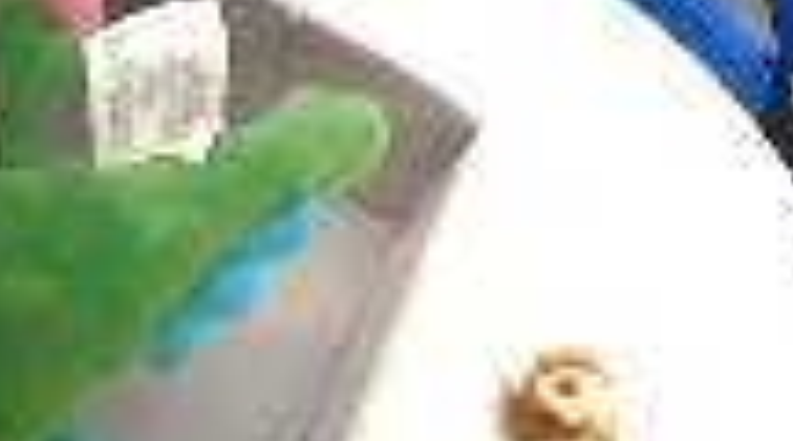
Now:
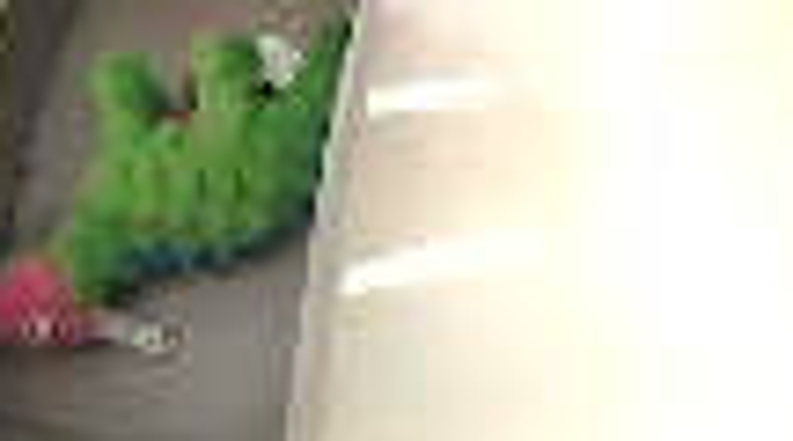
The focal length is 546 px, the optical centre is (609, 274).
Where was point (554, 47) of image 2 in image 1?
[563, 318]
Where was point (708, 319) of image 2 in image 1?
out of view
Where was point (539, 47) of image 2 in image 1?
[549, 315]
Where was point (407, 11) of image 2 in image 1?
[434, 248]
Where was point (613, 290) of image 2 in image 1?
out of view
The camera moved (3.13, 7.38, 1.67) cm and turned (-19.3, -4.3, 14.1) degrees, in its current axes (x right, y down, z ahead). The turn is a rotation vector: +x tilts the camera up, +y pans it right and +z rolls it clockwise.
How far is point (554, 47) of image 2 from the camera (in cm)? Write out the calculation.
Same point in image 1: (563, 318)
Lens distortion: too large to triangulate
Depth ~ 42.2 cm
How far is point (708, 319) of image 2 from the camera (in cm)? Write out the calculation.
Same point in image 1: out of view, so can't triangulate
Depth ~ 45.4 cm
